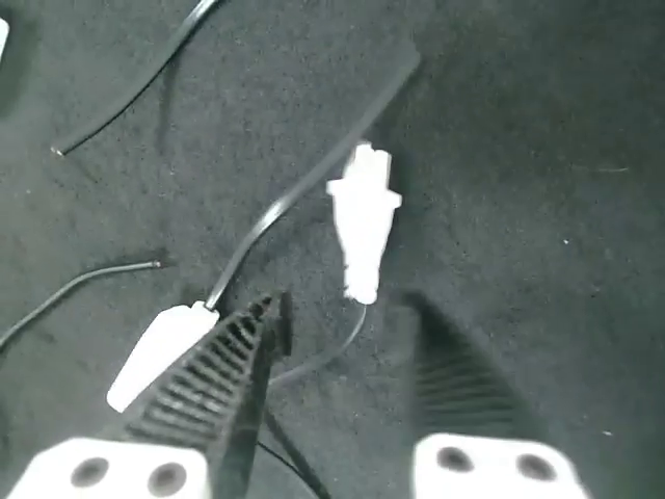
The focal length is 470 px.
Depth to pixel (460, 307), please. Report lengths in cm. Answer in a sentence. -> The camera is separated from pixel (460, 307) by 16.9 centimetres.
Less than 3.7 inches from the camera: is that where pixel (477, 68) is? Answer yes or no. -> No
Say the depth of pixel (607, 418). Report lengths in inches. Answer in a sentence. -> The camera sees pixel (607, 418) at a depth of 6.2 inches.
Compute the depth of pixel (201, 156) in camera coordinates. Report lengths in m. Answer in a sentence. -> From the lens, pixel (201, 156) is about 0.193 metres away.
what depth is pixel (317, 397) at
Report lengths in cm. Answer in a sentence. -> Looking through the camera, pixel (317, 397) is about 19.2 centimetres away.
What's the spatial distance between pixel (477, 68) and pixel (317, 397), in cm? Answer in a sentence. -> Between pixel (477, 68) and pixel (317, 397), the distance is 13.6 centimetres.
